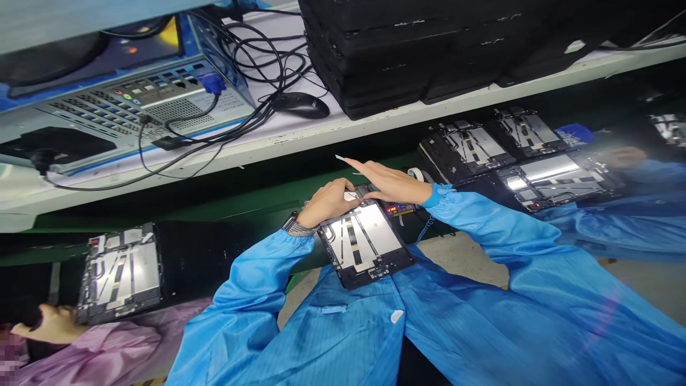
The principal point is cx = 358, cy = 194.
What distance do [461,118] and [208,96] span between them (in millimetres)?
651

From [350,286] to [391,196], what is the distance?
0.774ft

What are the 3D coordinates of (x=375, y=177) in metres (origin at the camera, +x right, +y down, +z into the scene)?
(0.031, -0.040, 0.305)

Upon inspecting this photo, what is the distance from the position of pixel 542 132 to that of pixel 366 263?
713 mm

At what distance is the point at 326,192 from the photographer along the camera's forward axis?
11.95 inches

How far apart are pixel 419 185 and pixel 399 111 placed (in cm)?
20.6

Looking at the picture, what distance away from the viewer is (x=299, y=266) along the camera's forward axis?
0.71 metres

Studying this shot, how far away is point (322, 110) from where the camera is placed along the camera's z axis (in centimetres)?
34.5

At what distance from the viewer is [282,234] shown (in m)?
0.28

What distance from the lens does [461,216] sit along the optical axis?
28.9 centimetres

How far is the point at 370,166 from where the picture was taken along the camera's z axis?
31.5cm

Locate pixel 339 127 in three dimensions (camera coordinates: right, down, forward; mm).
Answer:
(-39, -181, 341)

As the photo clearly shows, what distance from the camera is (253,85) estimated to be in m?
0.40

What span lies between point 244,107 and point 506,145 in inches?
27.49

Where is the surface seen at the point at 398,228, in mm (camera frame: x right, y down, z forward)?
(163, 180, 682)

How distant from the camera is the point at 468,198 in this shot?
0.950 feet

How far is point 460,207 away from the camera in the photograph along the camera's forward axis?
0.28 metres
